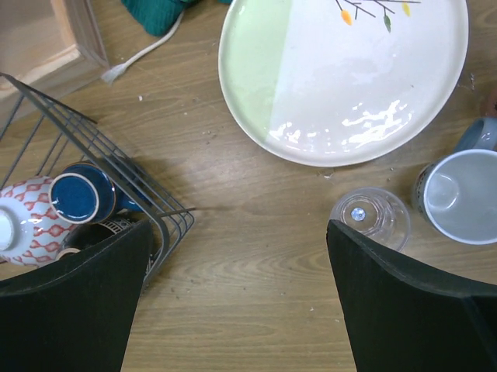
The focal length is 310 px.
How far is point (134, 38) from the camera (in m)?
0.375
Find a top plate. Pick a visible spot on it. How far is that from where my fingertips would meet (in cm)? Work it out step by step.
Where the fingertips would meet: pixel (238, 228), depth ≈ 14.9 cm
Top plate: pixel (331, 83), depth ≈ 27.0 cm
Ahead = object depth - fingertip depth = 27.0 - 14.9 = 12.1 cm
Right of the fingertips ≈ 7.9 cm
Down from the fingertips ≈ -11.3 cm
Distance = sqrt(ahead^2 + right^2 + down^2) = sqrt(12.1^2 + 7.9^2 + (-11.3)^2) = 18.3 cm
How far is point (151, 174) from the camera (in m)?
0.377
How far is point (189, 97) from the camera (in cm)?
36.1
